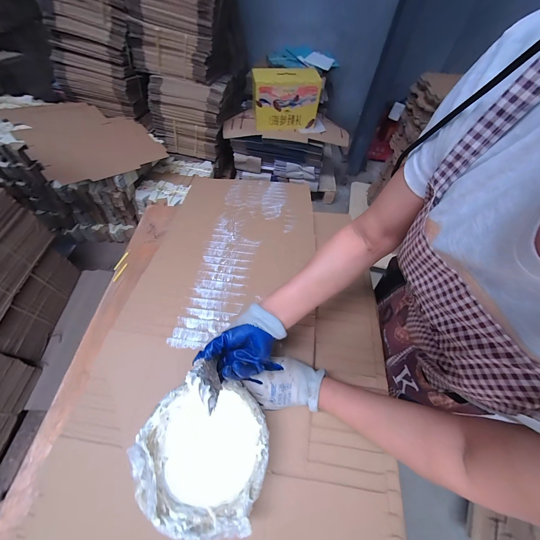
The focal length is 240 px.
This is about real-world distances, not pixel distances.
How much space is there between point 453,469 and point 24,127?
82.14 inches

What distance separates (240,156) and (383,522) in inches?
73.08

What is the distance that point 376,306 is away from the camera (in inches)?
23.90

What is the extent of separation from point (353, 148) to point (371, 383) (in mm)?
2217

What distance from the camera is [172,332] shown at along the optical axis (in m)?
0.51

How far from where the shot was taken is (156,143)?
4.976 ft

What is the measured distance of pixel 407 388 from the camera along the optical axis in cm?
46.2

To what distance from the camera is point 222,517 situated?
1.066 ft

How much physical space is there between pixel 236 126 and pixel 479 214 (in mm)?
1769

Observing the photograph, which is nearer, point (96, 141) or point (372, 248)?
point (372, 248)

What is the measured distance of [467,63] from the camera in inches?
61.73

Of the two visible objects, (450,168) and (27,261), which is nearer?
(450,168)

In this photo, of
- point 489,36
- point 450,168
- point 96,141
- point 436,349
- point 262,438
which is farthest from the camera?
point 489,36

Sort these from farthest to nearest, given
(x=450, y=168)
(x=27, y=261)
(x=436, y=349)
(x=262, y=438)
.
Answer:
(x=27, y=261), (x=262, y=438), (x=436, y=349), (x=450, y=168)

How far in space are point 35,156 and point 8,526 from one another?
1497 millimetres

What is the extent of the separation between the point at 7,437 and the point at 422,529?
5.797 ft

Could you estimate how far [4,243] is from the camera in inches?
37.86

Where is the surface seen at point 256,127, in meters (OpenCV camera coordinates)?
(-0.087, -0.943, 1.584)

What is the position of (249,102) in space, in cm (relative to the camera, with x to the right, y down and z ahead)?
(-16.3, -131.4, 187.7)

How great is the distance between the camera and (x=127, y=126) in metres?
1.50

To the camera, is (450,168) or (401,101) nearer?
(450,168)

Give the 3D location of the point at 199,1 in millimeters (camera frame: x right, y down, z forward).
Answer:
(-350, -1331, 1186)

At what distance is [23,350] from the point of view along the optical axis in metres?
1.06
